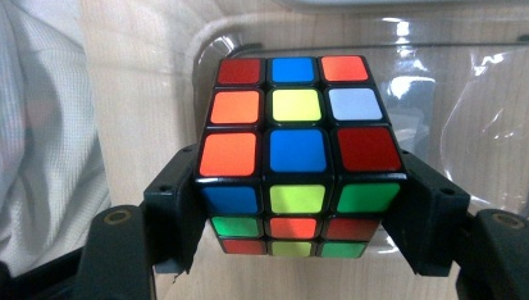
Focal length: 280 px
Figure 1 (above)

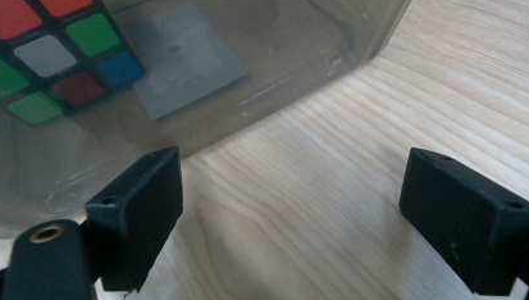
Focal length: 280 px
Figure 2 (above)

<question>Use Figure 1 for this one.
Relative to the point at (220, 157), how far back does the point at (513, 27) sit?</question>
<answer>2 inches</answer>
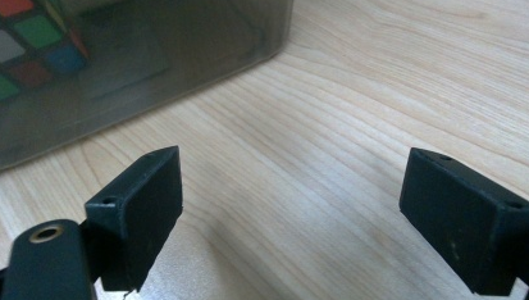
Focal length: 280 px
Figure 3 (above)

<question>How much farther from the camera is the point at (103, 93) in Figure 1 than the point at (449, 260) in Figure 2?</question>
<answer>3 inches</answer>
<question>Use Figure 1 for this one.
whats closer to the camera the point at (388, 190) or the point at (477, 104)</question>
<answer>the point at (388, 190)</answer>
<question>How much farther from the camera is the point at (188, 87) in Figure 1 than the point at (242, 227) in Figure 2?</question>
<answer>2 inches</answer>
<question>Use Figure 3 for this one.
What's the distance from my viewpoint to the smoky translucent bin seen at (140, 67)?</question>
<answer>5 inches</answer>
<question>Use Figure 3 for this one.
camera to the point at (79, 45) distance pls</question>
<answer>4 inches</answer>
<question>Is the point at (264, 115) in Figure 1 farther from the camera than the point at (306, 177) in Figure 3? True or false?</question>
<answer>false</answer>
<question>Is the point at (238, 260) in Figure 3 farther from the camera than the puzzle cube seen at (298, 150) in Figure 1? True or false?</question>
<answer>true</answer>
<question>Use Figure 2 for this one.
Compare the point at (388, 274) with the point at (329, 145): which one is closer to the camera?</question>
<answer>the point at (388, 274)</answer>
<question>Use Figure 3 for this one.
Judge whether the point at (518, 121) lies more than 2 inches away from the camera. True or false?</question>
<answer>true</answer>
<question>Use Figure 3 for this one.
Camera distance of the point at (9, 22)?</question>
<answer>4 inches</answer>
